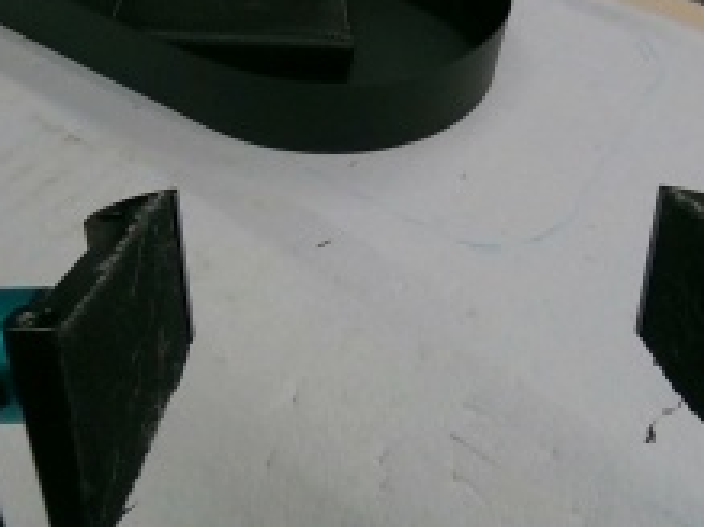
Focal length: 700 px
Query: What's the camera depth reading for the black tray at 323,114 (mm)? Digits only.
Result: 243
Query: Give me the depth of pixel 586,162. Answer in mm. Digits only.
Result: 261
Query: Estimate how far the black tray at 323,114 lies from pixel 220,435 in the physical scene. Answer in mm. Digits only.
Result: 118
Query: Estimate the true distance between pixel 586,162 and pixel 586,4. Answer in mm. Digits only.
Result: 129
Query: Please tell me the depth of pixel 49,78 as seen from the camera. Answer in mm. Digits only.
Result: 277
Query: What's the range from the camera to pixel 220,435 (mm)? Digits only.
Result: 177
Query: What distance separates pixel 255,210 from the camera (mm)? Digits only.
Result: 233
